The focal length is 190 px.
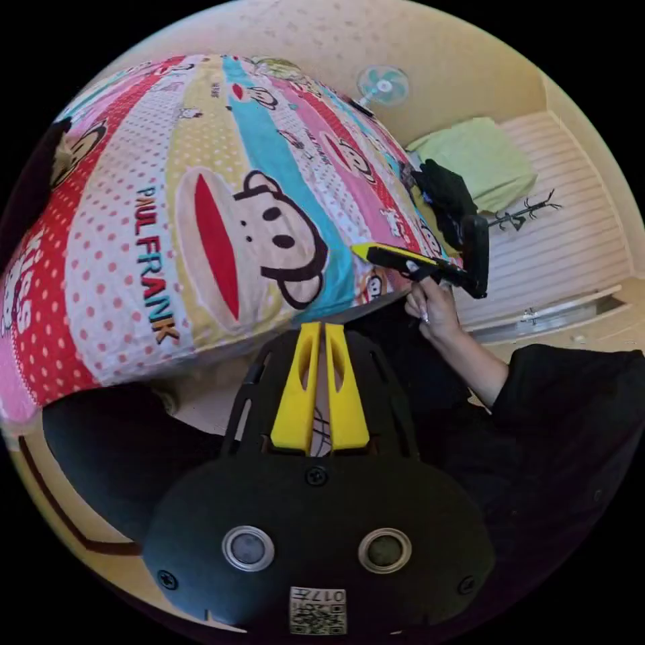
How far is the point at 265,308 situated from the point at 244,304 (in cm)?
2.2

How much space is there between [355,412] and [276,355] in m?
0.049

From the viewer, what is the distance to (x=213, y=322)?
0.159m

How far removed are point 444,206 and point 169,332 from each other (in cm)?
82.6

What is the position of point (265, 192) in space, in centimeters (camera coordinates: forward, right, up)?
(19.3, -7.3, 16.9)

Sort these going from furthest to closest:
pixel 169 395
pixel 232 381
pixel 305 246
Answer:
pixel 232 381 → pixel 169 395 → pixel 305 246

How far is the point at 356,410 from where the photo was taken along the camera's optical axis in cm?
7.1

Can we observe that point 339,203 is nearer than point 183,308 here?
No

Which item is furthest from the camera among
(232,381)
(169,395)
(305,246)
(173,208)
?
(232,381)

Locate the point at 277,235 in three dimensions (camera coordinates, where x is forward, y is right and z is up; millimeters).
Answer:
(193, -53, 105)

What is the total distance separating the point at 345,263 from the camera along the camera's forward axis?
0.256 meters

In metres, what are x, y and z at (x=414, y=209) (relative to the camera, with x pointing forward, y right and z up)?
(0.576, 0.331, 0.444)

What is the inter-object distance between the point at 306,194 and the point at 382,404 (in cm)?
29.8

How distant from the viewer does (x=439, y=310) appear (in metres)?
0.248

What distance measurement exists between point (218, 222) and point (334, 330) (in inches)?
6.41

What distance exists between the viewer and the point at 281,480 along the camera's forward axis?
0.145 feet

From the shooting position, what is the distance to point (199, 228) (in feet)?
0.473

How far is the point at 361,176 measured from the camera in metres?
0.384

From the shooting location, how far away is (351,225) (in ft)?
0.939

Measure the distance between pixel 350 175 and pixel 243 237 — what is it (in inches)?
13.60

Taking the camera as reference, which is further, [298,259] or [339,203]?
[339,203]

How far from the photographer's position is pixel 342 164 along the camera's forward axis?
1.150 feet
